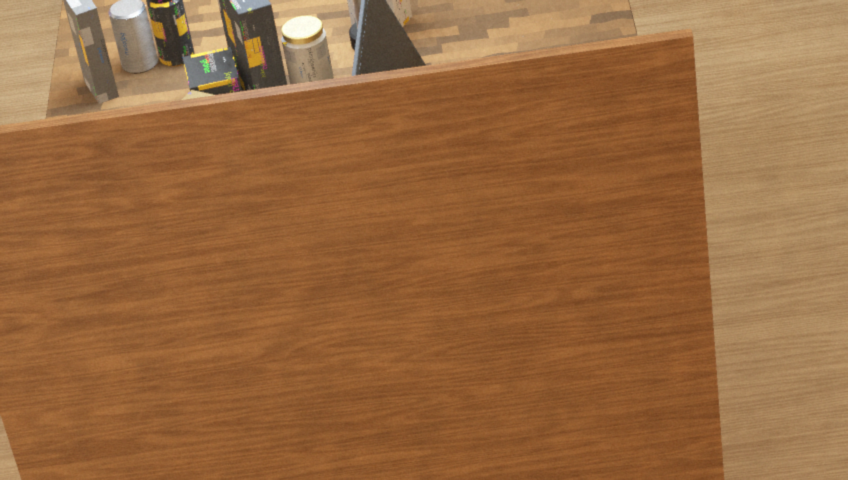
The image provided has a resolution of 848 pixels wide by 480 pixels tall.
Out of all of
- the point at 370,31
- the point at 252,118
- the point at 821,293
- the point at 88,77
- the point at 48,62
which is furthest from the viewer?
the point at 48,62

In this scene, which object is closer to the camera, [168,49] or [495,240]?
[495,240]

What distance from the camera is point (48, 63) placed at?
548.0 cm

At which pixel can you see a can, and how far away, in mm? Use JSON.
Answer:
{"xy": [133, 36], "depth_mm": 4049}

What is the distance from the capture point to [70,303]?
3295 millimetres

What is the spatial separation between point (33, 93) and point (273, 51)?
1638 millimetres

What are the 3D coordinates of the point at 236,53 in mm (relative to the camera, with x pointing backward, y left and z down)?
(-3963, 325, -323)

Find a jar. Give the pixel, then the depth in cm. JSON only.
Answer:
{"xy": [306, 50], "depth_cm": 389.4}

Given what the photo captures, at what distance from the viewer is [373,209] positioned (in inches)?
126.95

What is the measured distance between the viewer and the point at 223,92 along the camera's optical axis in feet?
12.833

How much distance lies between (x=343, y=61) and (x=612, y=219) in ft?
3.056

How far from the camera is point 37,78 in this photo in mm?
5432

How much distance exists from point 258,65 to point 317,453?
2.450 ft

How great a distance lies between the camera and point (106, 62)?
157.42 inches

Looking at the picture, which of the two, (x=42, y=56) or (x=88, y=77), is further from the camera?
(x=42, y=56)

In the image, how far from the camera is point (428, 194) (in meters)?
3.214

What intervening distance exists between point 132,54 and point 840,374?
1421 mm

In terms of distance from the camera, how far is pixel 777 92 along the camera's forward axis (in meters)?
4.984

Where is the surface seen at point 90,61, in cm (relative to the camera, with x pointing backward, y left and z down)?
(-398.4, 58.1, -31.1)
